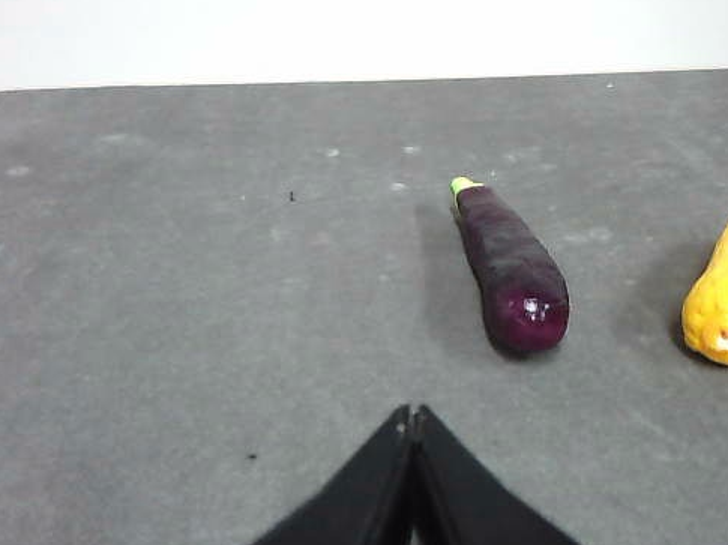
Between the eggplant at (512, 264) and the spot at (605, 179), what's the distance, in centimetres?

I get 21.1 cm.

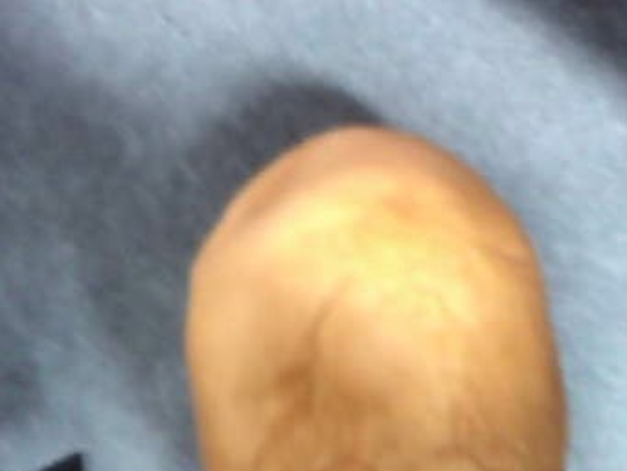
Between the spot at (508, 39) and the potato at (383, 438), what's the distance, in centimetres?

I get 9.4 cm.

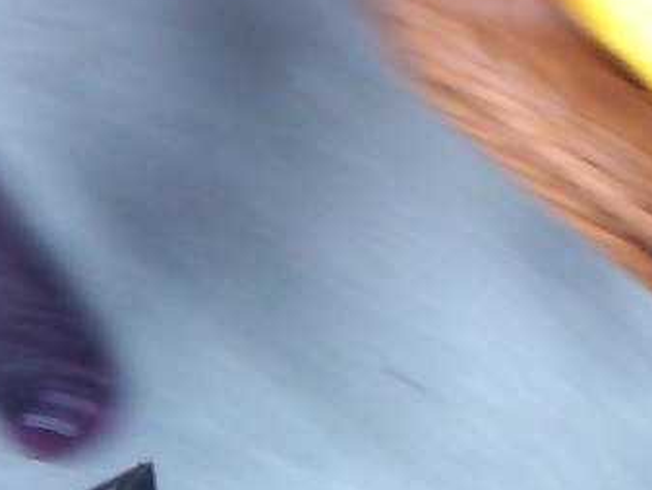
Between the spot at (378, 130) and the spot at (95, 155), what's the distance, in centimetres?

I get 10.0 cm.

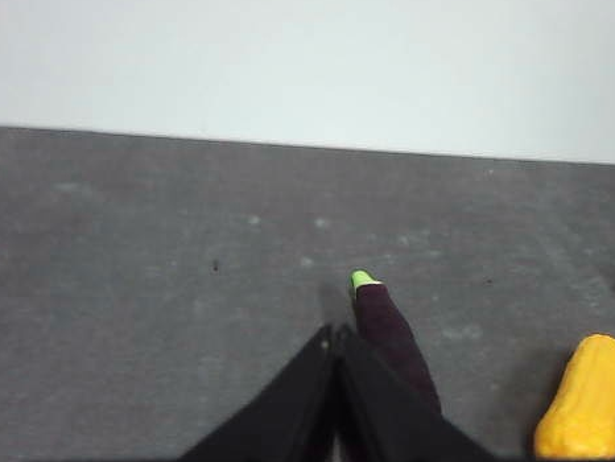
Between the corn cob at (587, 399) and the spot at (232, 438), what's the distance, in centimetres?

I get 32.2 cm.

